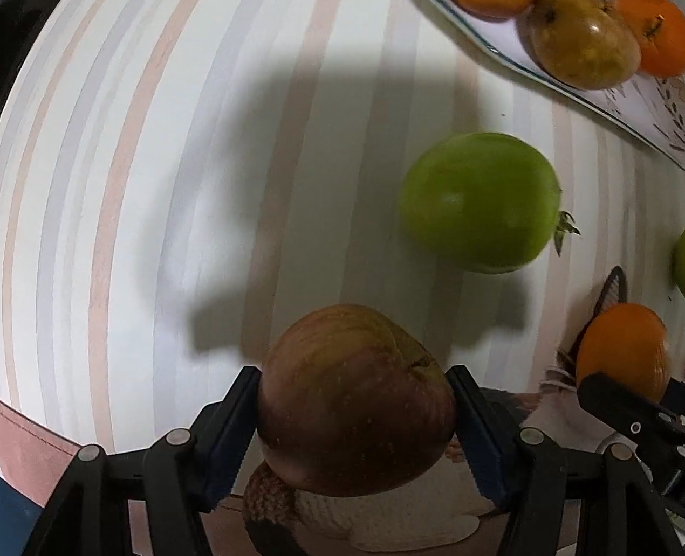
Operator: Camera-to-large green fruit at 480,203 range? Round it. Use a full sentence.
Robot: Along the camera's viewing axis, the large green fruit at 480,203 is 9 cm out.
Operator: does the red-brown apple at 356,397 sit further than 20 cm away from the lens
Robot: no
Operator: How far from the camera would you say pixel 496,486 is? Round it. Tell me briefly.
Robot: The range from the camera to pixel 496,486 is 6 cm.
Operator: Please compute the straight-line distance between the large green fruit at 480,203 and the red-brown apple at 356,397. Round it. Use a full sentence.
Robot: A straight line from the large green fruit at 480,203 to the red-brown apple at 356,397 would be 6 cm long.
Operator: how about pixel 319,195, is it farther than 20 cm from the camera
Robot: no
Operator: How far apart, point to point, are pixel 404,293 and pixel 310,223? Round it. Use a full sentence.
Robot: Taking depth into account, pixel 404,293 and pixel 310,223 are 5 cm apart.
